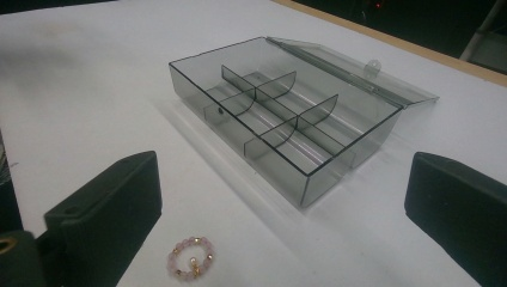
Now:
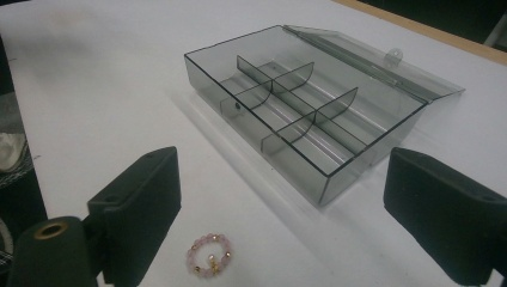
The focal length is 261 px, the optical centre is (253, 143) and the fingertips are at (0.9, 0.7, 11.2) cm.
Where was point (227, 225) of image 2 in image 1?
[209, 228]
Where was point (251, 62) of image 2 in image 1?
[236, 72]
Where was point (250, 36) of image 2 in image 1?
[234, 47]
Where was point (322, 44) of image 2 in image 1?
[303, 54]
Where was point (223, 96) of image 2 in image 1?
[207, 103]
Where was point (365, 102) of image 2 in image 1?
[346, 109]
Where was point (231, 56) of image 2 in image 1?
[216, 66]
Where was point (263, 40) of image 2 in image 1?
[247, 50]
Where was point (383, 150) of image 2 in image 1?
[362, 152]
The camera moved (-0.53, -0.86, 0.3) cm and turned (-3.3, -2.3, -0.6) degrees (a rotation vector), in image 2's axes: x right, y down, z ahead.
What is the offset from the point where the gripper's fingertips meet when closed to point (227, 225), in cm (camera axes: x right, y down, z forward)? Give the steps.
In image 1: (209, 228)
Lens distortion: small
Corrected for the turn = (209, 228) rotated by (3.3, 2.3, 0.6) degrees = (220, 211)
Parallax in y = 211 - 225 = -14 px
Pixels from centre = 211 - 143 = 68 px
Depth = (focal length * move down - pixels from centre * move ahead) / parallax = (261 * (-0.86) - 68 * 0.3) / (-14) = (-224.46 - 20.4) / (-14) = -244.86 / (-14) = 17.5 cm
Right of the camera = (x - centre x) * depth / focal length = (227 - 253) * 17.5 / 261 = -1.7 cm
Down from the camera = (y - centre y) * depth / focal length = (225 - 143) * 17.5 / 261 = 5.5 cm
From the fingertips = (right, down, depth) - fingertips = (-1.7, 5.5, 17.5) - (0.9, 0.7, 11.2) = (-2.6, 4.8, 6.3) cm
Would the fingertips close on that exact spot? no
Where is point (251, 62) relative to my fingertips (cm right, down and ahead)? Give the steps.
In image 1: (236, 72)
Lens distortion: small
Corrected for the turn = (236, 72) rotated by (3.3, 2.3, 0.6) degrees = (247, 56)
Parallax in y = 56 - 62 = -6 px, too small to triangulate
Depth: about 30.6 cm
Right of the camera = (x - centre x) * depth / focal length = (251 - 253) * 30.6 / 261 = -0.2 cm
Down from the camera = (y - centre y) * depth / focal length = (62 - 143) * 30.6 / 261 = -9.5 cm
From the fingertips = (right, down, depth) - fingertips = (-0.2, -9.5, 30.6) - (0.9, 0.7, 11.2) = (-1.1, -10.2, 19.4) cm
Would the fingertips close on that exact spot? no
